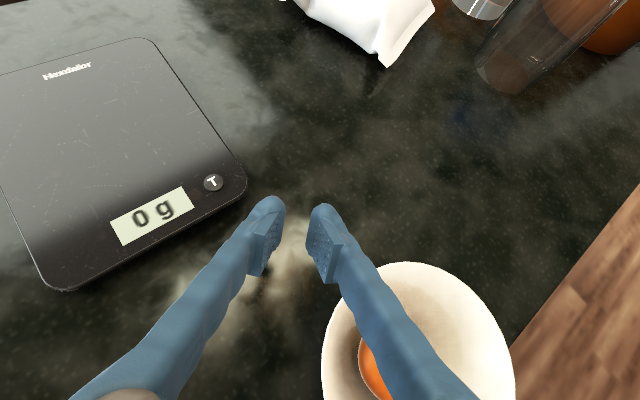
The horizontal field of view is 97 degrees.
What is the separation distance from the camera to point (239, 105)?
316 mm

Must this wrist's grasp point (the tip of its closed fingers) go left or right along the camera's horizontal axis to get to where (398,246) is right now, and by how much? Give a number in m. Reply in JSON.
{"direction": "right", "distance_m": 0.095}

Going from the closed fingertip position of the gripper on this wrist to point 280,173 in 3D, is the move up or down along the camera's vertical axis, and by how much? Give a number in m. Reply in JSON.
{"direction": "up", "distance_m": 0.042}

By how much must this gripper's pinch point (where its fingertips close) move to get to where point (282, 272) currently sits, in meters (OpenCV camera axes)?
(-0.019, 0.051, 0.081)

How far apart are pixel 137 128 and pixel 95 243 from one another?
0.360ft

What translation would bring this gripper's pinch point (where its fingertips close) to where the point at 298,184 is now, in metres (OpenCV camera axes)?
(-0.007, -0.030, 0.117)

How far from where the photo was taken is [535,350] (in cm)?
124.9

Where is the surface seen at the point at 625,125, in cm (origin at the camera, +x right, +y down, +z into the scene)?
(46.2, -11.3, 42.8)

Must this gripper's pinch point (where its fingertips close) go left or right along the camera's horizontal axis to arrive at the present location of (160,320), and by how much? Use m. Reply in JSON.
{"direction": "left", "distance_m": 0.031}

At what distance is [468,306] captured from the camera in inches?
8.80

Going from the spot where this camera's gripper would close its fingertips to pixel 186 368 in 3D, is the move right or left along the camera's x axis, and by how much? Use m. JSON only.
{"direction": "left", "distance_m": 0.024}

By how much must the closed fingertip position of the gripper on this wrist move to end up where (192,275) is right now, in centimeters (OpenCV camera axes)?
(-9.4, 5.0, 6.7)

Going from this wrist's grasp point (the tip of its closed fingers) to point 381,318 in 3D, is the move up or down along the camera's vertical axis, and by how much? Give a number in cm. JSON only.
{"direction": "down", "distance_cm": 2.9}

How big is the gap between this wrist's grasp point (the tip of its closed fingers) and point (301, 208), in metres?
0.108

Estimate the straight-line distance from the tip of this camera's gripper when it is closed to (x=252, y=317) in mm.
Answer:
113

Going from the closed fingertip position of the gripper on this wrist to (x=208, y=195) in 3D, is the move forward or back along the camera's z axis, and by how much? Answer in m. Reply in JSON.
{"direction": "forward", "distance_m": 0.077}

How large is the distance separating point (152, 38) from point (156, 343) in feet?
1.222

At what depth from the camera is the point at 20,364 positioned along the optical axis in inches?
7.89

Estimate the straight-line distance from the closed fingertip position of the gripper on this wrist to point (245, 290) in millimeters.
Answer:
107

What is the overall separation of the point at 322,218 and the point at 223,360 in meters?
0.154
